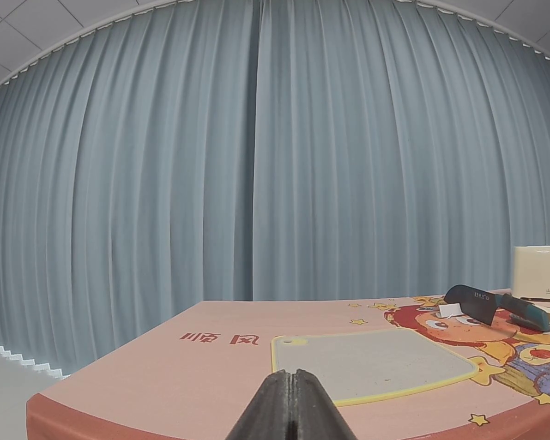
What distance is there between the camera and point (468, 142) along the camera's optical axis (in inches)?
47.05

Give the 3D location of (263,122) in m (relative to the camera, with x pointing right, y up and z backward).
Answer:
(-0.064, 0.531, -1.267)

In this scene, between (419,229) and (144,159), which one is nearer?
(419,229)

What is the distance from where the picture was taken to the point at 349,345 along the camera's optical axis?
32.4cm

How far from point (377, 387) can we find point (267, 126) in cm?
127.6

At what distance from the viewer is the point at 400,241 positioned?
1.154 m

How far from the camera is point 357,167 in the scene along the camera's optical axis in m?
1.235

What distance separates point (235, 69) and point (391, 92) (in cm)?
93.4

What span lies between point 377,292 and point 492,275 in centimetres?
78.0

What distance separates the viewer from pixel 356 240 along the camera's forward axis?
3.880ft

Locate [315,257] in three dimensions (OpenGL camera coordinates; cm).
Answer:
(20.9, -19.0, -120.8)

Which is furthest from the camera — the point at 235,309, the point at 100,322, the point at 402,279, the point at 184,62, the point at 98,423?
the point at 184,62

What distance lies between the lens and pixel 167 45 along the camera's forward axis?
4.658 feet

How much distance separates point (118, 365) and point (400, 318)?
0.529 m

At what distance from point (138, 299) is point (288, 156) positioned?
3.811 ft

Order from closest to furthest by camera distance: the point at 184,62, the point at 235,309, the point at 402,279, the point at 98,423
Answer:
the point at 98,423
the point at 235,309
the point at 402,279
the point at 184,62

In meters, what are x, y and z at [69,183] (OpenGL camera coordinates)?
(-1.389, 0.290, -1.343)

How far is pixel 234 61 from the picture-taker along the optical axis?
136.2 centimetres

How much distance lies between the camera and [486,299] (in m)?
0.354

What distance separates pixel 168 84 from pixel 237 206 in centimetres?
96.0

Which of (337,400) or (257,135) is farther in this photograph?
(257,135)

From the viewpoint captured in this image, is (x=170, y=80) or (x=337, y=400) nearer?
(x=337, y=400)

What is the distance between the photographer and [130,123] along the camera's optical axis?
136.7cm
